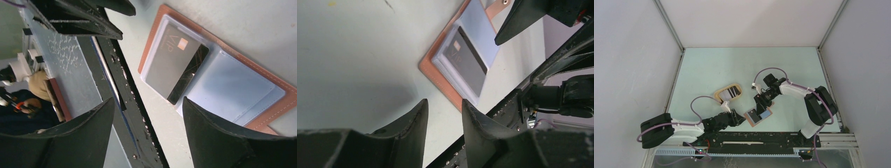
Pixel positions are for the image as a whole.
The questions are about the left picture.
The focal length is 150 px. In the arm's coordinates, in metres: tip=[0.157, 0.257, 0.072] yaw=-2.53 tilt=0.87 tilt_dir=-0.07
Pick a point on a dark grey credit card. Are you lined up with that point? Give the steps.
Dark grey credit card: pixel (173, 68)
Spot straight below the gripper: (174, 87)
Gap right in the image ≈ -0.004 m
Gap up in the image ≈ 0.024 m
Image right, in the arm's axes = (cos(yaw), sin(yaw)) = (cos(-2.53), sin(-2.53)) = (-0.819, -0.574)
Image up, in the arm's axes = (-sin(yaw), cos(yaw)) = (0.574, -0.819)
Move = gap right × image right + gap up × image up = -0.004 × (-0.819, -0.574) + 0.024 × (0.574, -0.819) = (0.017, -0.017) m
New position = tip + move = (0.157, 0.257) + (0.017, -0.017) = (0.174, 0.240) m
Length of the move = √(0.017² + (-0.017)²) = 0.024 m
Lined up (within 0.02 m)? 0.024 ≥ 0.02, so no
